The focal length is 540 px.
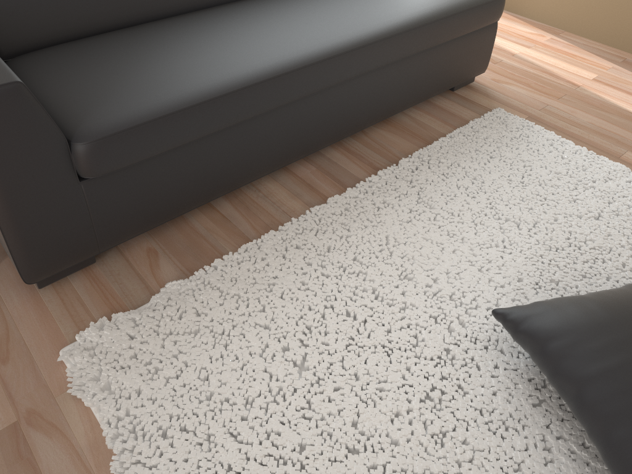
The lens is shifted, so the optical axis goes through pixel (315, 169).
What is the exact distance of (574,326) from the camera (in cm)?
129

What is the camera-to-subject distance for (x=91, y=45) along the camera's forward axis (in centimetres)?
179

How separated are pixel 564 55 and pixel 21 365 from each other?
2931 millimetres

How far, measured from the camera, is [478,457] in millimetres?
1201

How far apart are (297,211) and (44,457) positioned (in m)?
1.00

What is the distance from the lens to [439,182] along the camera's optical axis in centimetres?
200

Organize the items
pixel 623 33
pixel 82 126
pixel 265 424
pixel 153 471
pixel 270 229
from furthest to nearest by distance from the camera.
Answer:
pixel 623 33 → pixel 270 229 → pixel 82 126 → pixel 265 424 → pixel 153 471

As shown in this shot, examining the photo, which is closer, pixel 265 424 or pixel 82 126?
pixel 265 424

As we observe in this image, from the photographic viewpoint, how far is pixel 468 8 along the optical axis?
2.27 metres

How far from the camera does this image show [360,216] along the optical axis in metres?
1.84

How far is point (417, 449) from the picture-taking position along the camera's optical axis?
3.97 feet

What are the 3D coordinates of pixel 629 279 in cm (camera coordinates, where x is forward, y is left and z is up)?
(164, -95, -33)

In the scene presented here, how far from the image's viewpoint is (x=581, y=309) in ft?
4.37

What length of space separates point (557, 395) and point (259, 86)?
1170mm

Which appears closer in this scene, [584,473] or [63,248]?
[584,473]

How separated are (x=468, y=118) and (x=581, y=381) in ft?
4.69

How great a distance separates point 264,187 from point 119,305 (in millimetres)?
662

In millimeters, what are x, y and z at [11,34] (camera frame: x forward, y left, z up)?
(1688, 946, 419)

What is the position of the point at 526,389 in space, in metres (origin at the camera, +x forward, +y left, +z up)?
(1.34, -0.52, -0.54)

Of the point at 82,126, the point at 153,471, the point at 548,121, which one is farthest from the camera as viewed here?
the point at 548,121

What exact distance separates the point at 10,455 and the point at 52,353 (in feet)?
0.85

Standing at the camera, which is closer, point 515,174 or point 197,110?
point 197,110

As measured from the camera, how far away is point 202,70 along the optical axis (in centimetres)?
168
